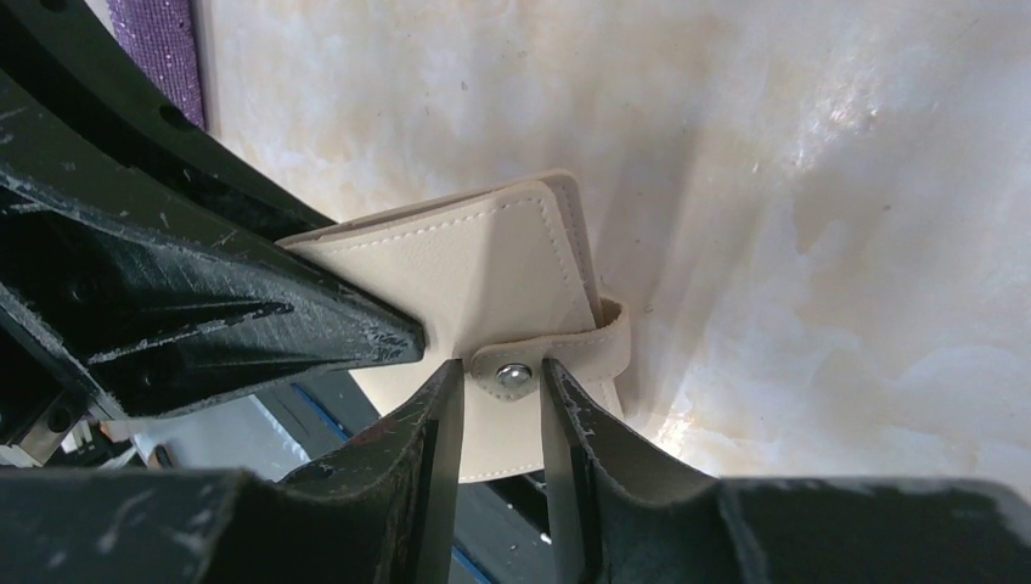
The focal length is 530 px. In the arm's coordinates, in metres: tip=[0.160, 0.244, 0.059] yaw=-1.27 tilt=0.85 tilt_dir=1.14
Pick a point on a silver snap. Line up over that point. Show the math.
Silver snap: pixel (513, 376)
Going straight down, the gripper lands at: (501, 368)
Gap right in the image ≈ 0.007 m
Gap up in the image ≈ 0.001 m
Image right, in the arm's axes = (cos(yaw), sin(yaw)) = (cos(-1.27), sin(-1.27)) = (0.296, -0.955)
Image up, in the arm's axes = (-sin(yaw), cos(yaw)) = (0.955, 0.296)
Move = gap right × image right + gap up × image up = 0.007 × (0.296, -0.955) + 0.001 × (0.955, 0.296) = (0.003, -0.006) m
New position = tip + move = (0.160, 0.244) + (0.003, -0.006) = (0.163, 0.238) m
Distance to move = √(0.003² + (-0.006)²) = 0.007 m
Lined up already (within 0.02 m)? 0.007 < 0.02, so yes
